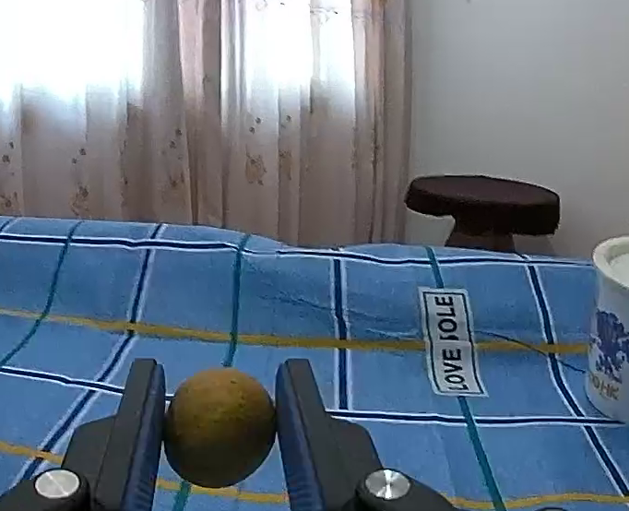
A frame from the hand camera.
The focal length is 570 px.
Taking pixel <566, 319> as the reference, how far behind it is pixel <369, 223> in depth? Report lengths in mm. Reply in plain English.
The front-to-back separation from pixel <566, 319> back to pixel <369, 223> is 2010mm.
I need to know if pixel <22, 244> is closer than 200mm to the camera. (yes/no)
No
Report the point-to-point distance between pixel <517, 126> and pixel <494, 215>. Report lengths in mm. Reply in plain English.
Pixel <517, 126> and pixel <494, 215> sit about 613mm from each other.
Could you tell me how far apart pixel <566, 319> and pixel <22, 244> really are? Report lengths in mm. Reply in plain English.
The actual distance between pixel <566, 319> and pixel <22, 244> is close to 454mm.
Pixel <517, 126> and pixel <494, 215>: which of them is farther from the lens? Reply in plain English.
Between pixel <517, 126> and pixel <494, 215>, the one lying at greater depth is pixel <517, 126>.
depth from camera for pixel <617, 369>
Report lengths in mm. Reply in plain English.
From the lens, pixel <617, 369> is about 312mm away.
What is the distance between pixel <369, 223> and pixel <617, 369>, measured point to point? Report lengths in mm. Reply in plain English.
The estimated distance from pixel <617, 369> to pixel <369, 223> is 2104mm.
